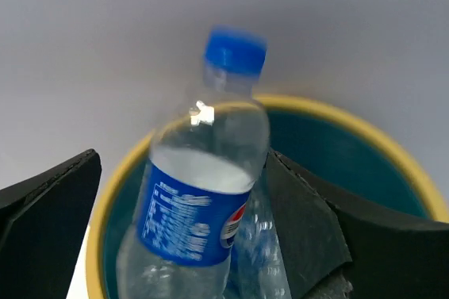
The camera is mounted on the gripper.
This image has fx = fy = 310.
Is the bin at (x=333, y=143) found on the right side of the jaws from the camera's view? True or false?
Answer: True.
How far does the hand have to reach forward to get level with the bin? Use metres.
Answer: ~0.077 metres.
